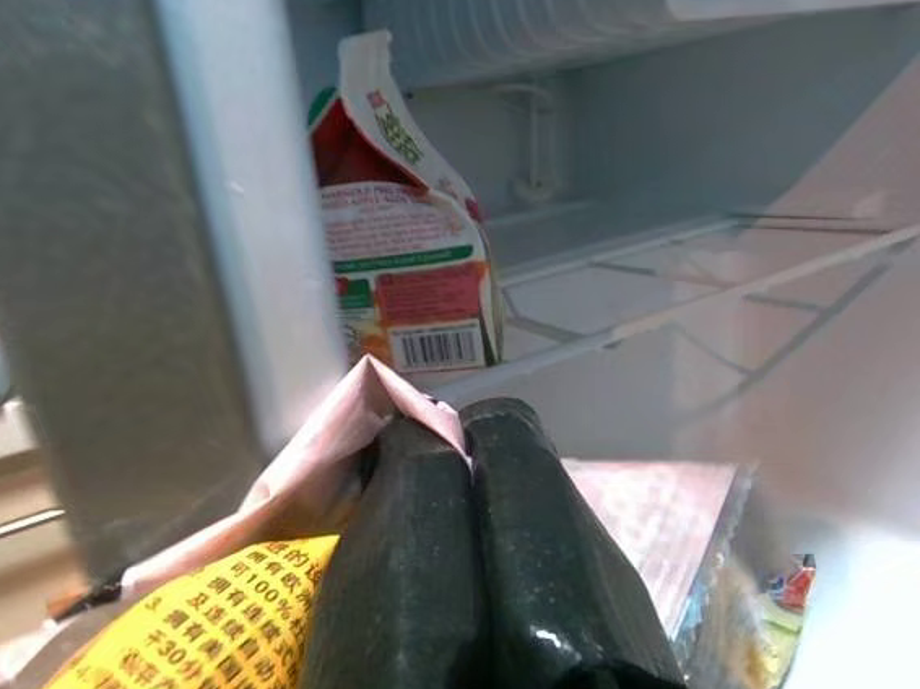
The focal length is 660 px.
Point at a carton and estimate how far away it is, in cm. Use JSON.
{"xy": [400, 239], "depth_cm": 17.6}
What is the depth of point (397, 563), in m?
0.062
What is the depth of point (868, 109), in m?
0.311
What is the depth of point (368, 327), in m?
0.190
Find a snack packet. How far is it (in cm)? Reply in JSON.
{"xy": [173, 650], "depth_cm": 6.2}
